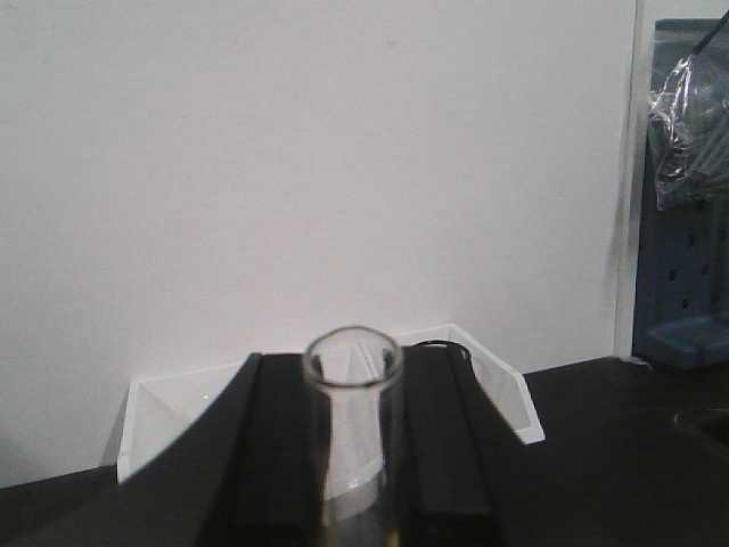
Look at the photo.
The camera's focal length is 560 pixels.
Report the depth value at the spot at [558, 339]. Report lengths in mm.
944 mm
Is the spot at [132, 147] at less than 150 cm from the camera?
yes
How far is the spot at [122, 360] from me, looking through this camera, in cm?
72.7 cm
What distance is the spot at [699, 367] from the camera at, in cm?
90.2 cm
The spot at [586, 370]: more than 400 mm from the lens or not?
yes
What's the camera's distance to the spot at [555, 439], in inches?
29.8 in
